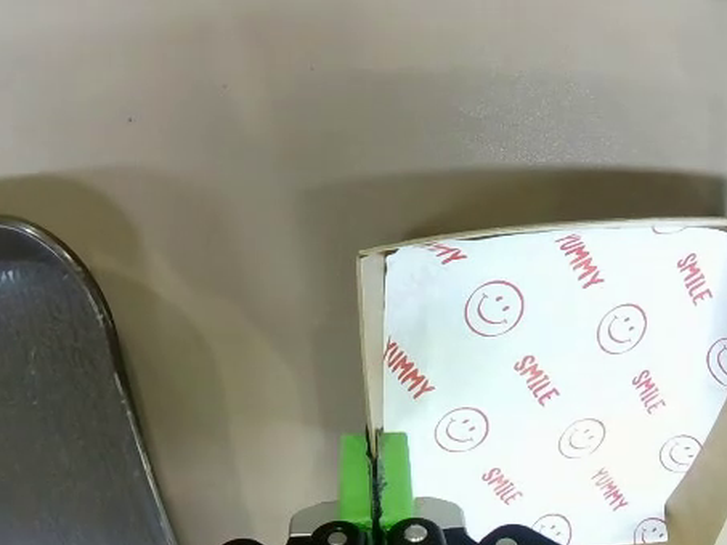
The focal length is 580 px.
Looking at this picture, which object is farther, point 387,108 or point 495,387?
point 495,387

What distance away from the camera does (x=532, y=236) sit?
0.163m

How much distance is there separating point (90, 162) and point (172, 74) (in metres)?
0.035

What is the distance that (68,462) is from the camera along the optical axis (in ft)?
0.610

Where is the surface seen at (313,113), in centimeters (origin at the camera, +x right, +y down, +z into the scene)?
(-1.4, -4.3, 15.3)

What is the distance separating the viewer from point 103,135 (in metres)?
0.151

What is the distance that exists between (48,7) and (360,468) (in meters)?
0.150

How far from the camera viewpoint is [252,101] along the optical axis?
5.92 inches

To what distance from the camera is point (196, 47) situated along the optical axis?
0.144 metres

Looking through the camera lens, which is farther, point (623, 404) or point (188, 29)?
point (623, 404)

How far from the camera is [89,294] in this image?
0.164 m

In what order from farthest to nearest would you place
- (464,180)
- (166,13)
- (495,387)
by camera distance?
1. (495,387)
2. (464,180)
3. (166,13)

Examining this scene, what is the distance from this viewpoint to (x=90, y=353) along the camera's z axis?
0.561 ft

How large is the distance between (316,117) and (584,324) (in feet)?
0.340

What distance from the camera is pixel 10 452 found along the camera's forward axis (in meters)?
0.184

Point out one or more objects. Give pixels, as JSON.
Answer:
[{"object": "box wall", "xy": [374, 356]}]

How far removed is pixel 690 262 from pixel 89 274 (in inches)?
7.41

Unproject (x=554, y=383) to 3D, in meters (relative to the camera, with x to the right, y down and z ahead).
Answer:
(0.063, 0.037, 0.183)
